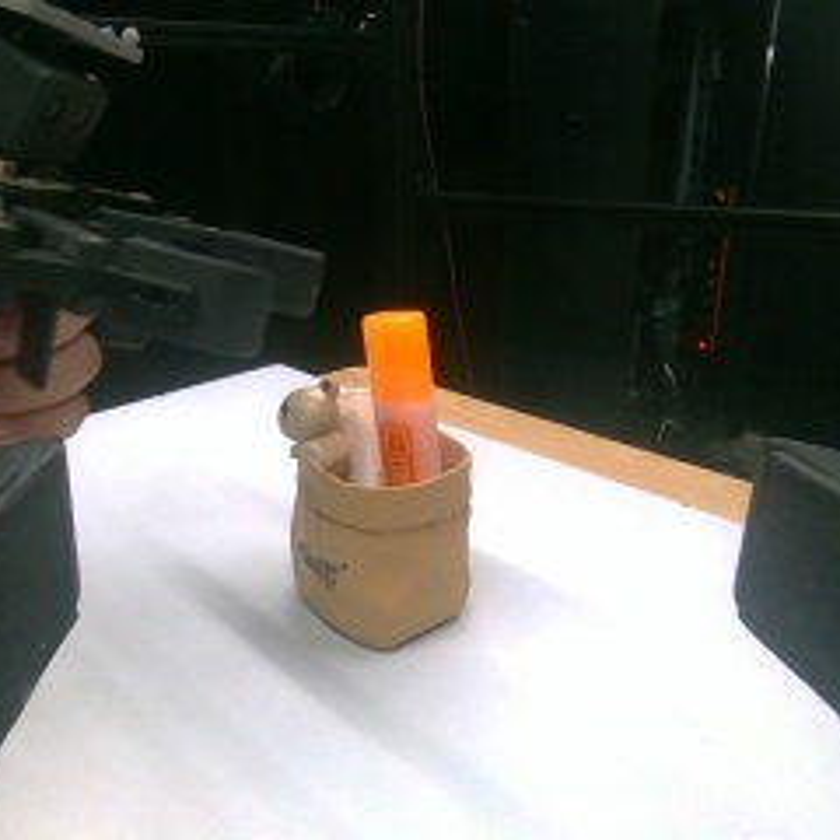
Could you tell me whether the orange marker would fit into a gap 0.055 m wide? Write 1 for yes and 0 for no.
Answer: 1
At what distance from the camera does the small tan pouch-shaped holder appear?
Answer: 0.305 m.
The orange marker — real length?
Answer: 0.068 m.
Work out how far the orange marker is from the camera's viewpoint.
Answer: 0.296 m.
